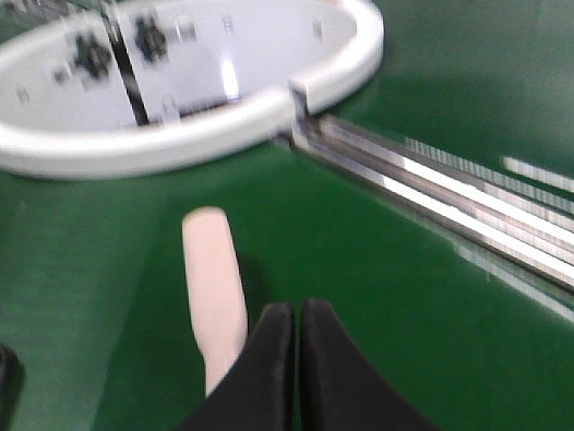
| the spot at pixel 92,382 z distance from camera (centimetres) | 39.9 |
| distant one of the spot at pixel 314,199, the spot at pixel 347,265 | spot at pixel 314,199 |
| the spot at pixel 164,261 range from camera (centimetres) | 49.2 |
